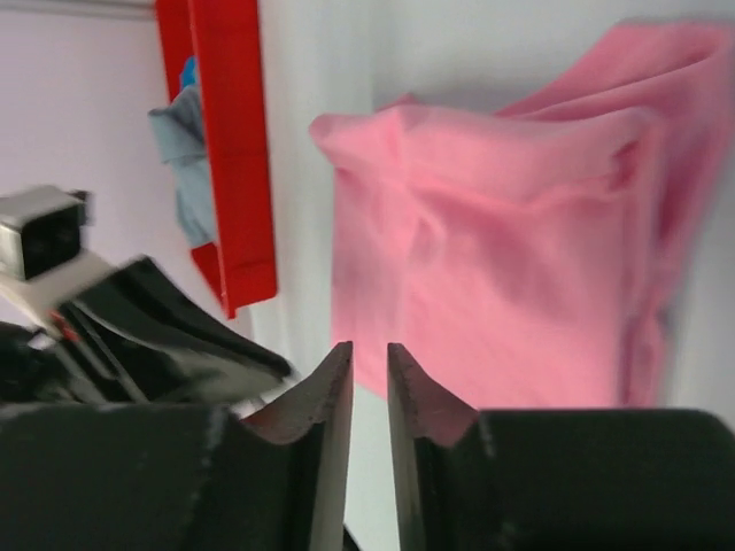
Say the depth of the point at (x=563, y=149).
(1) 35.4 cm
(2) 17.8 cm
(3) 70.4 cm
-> 2
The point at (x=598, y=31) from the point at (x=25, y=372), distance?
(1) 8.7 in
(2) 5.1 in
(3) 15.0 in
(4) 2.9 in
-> 3
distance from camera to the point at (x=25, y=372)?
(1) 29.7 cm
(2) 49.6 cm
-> 1
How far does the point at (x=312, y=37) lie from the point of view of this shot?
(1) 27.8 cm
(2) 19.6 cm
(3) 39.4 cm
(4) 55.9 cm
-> 3
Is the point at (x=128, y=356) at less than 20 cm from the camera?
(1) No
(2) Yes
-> 1
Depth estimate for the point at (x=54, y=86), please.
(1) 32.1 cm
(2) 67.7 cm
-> 2
